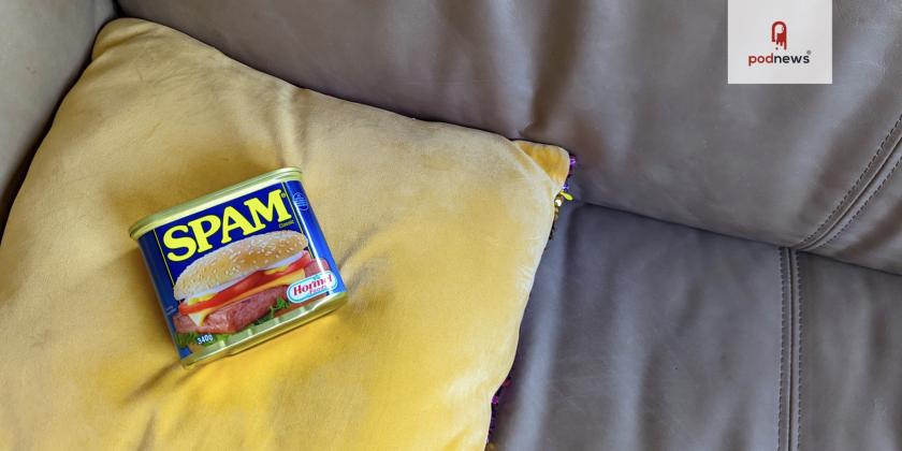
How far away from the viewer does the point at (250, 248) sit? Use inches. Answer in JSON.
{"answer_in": 21.0}
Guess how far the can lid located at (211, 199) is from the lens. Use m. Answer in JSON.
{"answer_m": 0.540}
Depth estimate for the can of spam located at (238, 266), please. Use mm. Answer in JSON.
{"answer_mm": 531}
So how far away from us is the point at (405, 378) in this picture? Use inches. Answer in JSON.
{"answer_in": 21.0}
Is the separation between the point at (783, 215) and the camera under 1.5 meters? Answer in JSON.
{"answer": true}
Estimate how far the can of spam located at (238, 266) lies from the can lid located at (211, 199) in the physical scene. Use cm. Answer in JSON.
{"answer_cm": 4.2}
